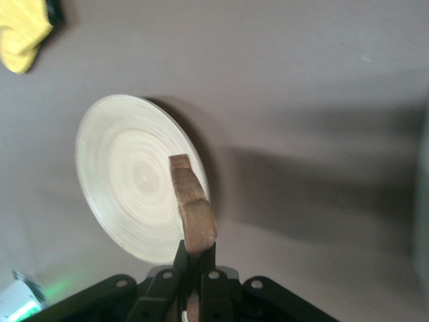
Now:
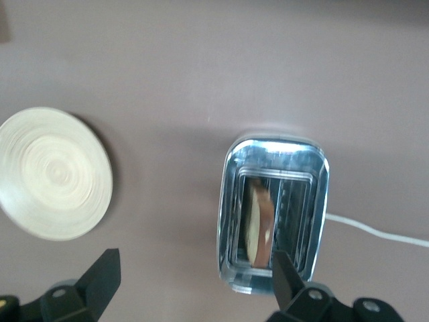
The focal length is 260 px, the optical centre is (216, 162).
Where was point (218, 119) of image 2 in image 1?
[389, 53]
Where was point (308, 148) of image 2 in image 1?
out of view
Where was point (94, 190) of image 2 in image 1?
hidden
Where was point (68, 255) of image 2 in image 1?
hidden
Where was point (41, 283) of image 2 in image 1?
hidden
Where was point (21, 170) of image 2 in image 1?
[109, 177]
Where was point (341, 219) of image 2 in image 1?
out of view
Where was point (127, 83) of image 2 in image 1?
[213, 32]
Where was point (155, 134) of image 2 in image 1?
[265, 106]
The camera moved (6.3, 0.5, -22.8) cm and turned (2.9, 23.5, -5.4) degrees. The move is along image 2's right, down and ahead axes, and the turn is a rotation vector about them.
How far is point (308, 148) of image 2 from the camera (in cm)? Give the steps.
Match in image 1: out of view, so can't triangulate
Depth ≈ 36.1 cm
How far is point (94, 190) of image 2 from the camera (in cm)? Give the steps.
Match in image 1: hidden, so can't triangulate
Depth ≈ 58.9 cm
